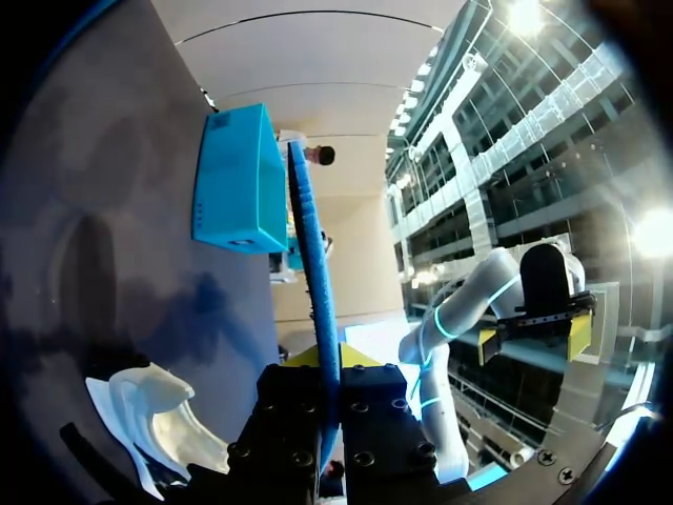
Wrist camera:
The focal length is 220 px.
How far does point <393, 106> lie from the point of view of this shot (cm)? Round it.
It's 175 centimeters away.
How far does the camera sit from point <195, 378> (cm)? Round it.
It's 30 centimeters away.
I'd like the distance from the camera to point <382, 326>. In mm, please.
About 2115 millimeters.
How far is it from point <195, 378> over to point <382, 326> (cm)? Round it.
Around 201 centimeters, point to point.
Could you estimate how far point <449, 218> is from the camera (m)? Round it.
I'd estimate 5.50 meters.
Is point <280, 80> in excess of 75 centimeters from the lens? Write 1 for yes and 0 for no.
1
